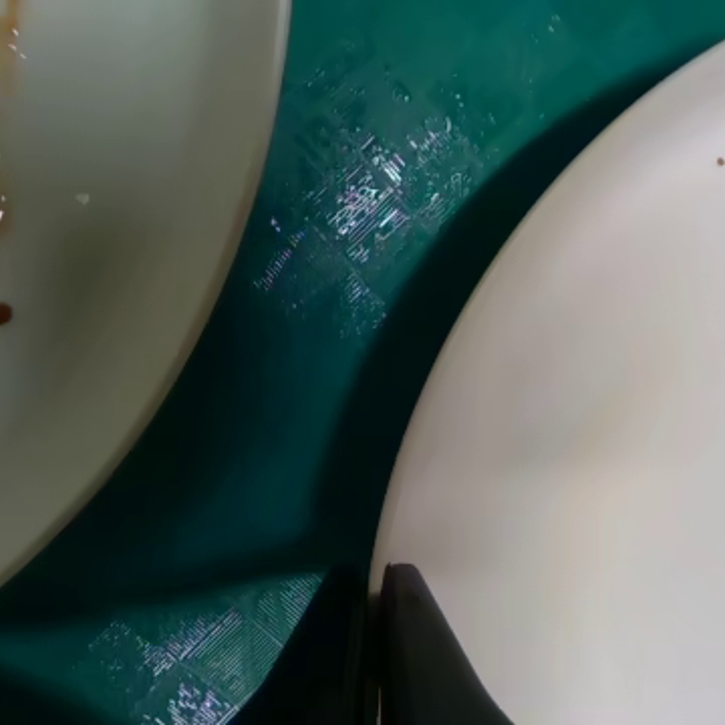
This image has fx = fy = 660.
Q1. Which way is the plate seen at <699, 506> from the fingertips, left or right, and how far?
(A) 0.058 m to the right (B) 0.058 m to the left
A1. A

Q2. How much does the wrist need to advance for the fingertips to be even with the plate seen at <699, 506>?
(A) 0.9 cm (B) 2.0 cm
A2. B

